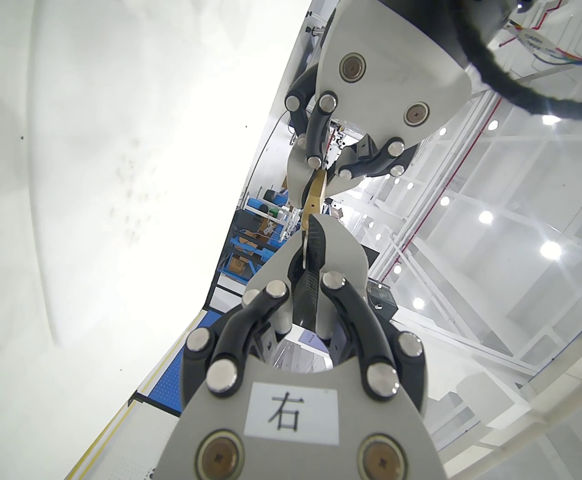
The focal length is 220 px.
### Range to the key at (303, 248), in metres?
0.114 m.

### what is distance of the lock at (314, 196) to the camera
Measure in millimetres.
139 mm.

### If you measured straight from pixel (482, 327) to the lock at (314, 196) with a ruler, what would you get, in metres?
5.264 m.

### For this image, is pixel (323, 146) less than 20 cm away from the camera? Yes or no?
Yes.

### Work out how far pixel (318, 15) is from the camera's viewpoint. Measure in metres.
2.581 m.

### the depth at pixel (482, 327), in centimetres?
377.7 cm.

